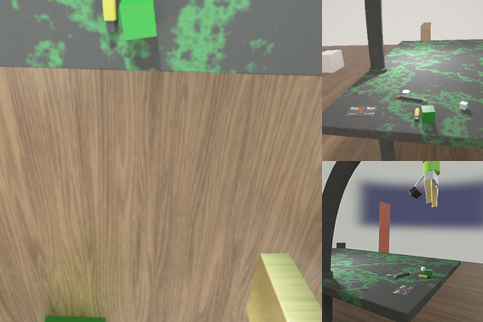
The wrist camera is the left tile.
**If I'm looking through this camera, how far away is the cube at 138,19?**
12.6 in

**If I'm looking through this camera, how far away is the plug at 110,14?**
13.2 in

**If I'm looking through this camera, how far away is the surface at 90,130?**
43.7 in

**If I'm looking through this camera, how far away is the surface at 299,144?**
45.8 in

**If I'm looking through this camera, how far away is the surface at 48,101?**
41.1 in

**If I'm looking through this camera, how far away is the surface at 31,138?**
44.1 in

